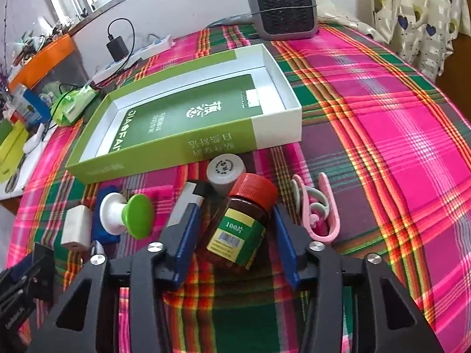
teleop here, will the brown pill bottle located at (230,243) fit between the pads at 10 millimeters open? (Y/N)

N.

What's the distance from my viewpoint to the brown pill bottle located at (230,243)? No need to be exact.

10 centimeters.

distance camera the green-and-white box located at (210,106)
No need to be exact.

21 centimeters.

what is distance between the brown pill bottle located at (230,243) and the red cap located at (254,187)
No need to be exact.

3 centimeters.

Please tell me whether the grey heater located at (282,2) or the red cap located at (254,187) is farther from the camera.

The grey heater.

